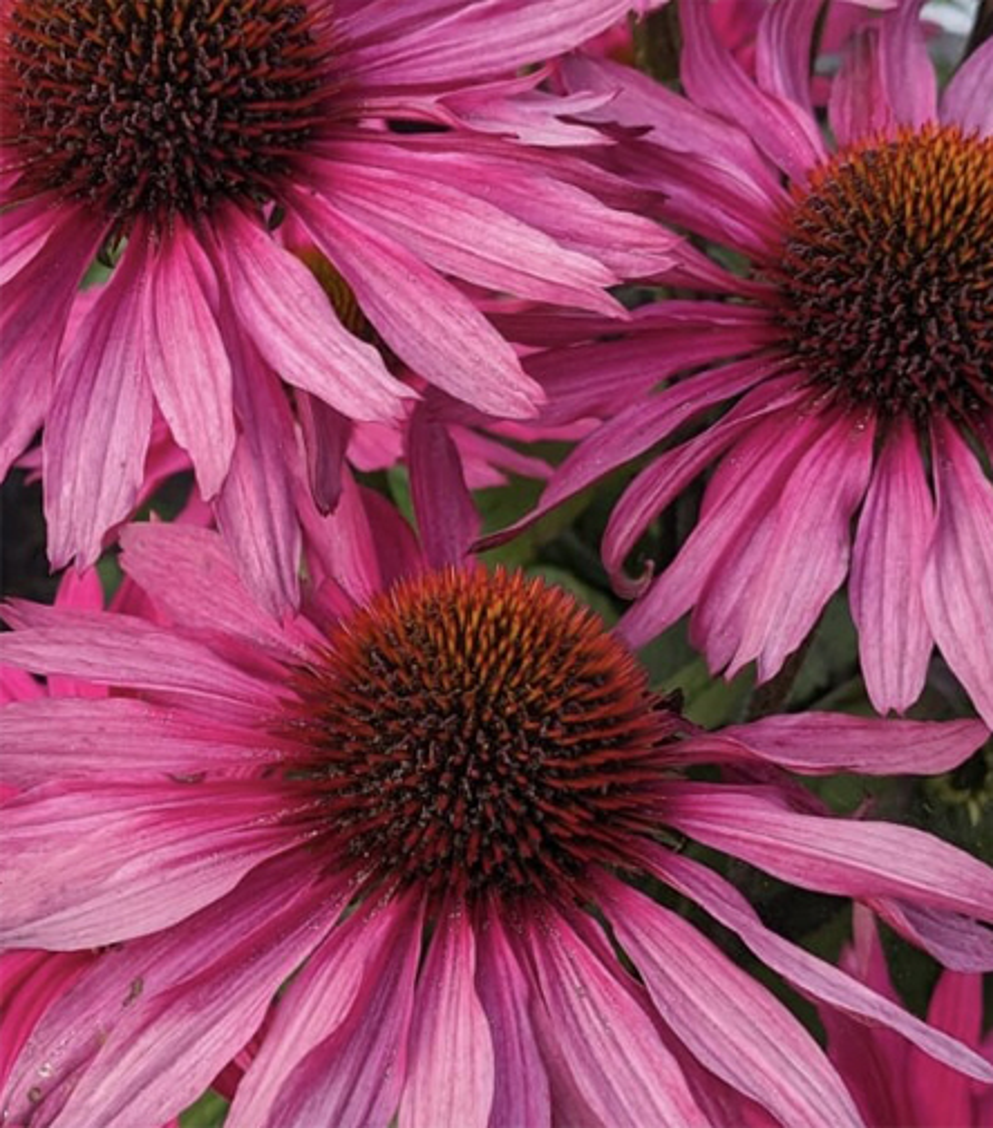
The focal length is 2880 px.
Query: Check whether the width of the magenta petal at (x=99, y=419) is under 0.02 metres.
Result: Yep
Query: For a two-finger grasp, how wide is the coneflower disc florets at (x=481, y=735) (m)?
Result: 0.037 metres
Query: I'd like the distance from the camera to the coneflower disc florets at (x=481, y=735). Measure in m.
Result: 0.286 metres
